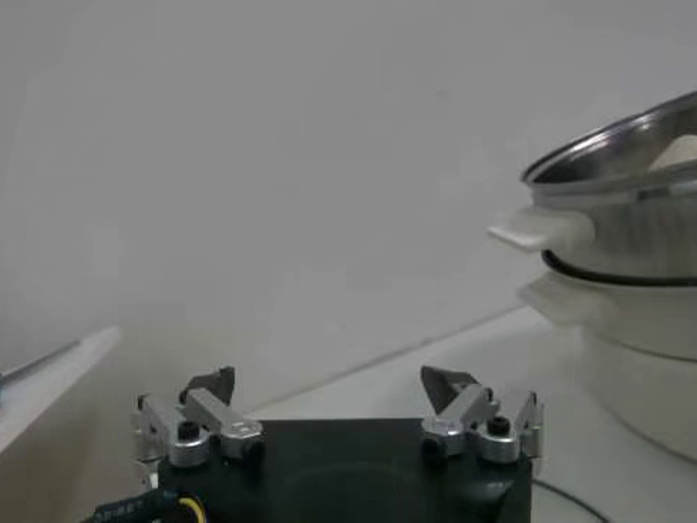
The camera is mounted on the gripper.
Question: Can you estimate how long the handle located at <538, 229> is? (Unit: cm)
Answer: Approximately 7.8 centimetres.

Question: Give me the depth of the handle located at <538, 229>. (Unit: cm)
Answer: Approximately 32.7 centimetres.

